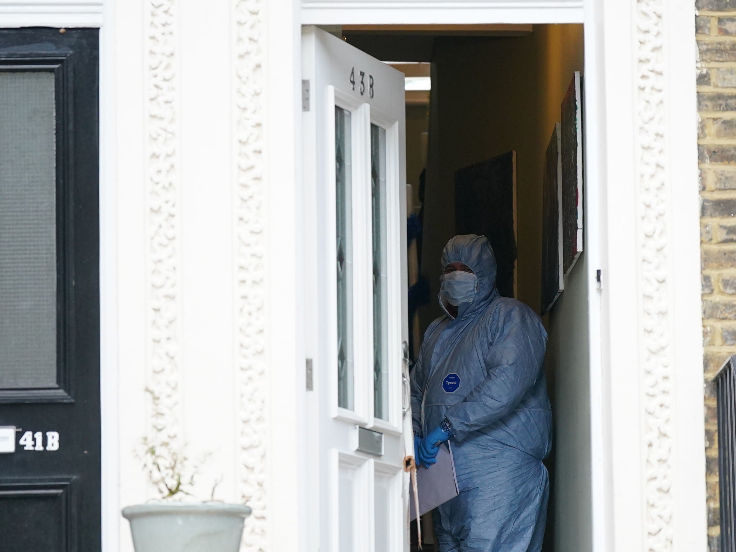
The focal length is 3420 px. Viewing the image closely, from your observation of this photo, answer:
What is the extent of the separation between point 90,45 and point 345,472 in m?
1.70

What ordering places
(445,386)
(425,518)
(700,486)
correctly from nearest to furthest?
(700,486), (445,386), (425,518)

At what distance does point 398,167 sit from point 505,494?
60.3 inches

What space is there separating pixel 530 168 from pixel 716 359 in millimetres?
5135

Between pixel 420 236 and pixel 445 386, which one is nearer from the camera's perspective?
pixel 445 386

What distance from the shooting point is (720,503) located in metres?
10.8

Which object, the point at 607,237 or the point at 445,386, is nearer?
the point at 607,237

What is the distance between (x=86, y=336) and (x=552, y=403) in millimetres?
4070

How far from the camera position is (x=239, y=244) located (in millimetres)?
11194

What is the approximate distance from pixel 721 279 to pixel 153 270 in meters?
1.86

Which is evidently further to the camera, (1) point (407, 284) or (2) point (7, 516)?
(1) point (407, 284)

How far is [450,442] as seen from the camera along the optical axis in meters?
13.9

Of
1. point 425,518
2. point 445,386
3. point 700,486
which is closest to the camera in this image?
point 700,486

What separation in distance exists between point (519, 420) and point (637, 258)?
279 centimetres

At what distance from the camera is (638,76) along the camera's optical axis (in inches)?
448

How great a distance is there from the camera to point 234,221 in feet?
36.8

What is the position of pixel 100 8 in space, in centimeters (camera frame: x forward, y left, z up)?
(1161, 91, 91)

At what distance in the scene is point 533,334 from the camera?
45.8ft

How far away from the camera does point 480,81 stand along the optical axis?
58.5ft

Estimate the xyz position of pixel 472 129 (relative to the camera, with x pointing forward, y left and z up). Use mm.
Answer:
(17953, -548, 767)

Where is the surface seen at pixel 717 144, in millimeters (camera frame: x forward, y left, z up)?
(11328, -1155, 434)

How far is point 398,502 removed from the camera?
12593 millimetres

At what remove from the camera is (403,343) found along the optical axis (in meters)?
12.8
